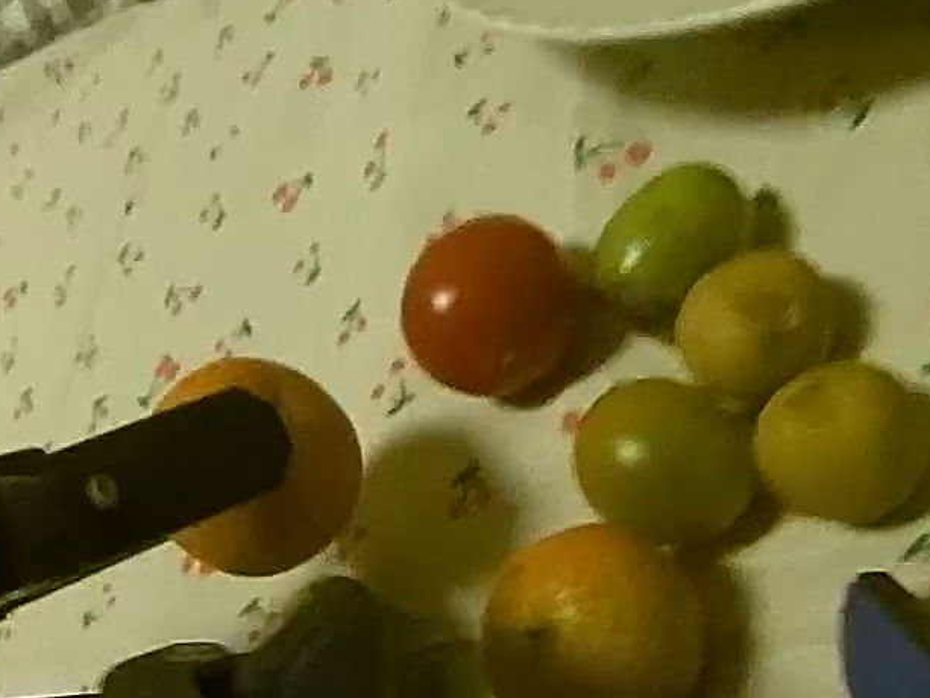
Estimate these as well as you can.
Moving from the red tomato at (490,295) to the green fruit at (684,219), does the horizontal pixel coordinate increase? yes
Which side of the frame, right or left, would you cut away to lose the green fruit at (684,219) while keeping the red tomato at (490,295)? right
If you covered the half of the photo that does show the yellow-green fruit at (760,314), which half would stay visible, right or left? left
